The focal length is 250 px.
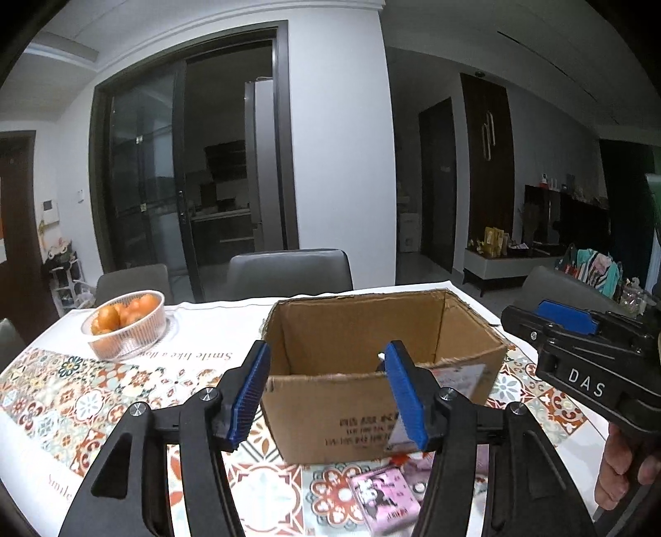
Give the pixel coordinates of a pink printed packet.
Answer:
[384,500]

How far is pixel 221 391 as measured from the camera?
78mm

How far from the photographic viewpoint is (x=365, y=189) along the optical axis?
1.375 metres

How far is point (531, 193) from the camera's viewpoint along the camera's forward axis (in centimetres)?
200.4

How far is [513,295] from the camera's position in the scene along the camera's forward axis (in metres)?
2.035

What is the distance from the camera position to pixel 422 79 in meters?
2.220

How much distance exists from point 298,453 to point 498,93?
328.9cm

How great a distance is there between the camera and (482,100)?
69.30 inches

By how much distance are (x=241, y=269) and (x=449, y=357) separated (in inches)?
23.54

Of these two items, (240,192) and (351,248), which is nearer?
(351,248)

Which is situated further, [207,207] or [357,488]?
[207,207]

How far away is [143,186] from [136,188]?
0.073 meters

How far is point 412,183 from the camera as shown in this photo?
11.200 feet

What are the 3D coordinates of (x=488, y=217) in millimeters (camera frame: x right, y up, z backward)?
(1693, 661, -2217)

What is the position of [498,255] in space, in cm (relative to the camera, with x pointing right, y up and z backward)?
(164.9, 24.9, -203.5)

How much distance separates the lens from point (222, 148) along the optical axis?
297.4cm

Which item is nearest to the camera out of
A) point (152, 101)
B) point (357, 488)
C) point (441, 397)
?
point (441, 397)

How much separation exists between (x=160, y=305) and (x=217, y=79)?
3.092 m
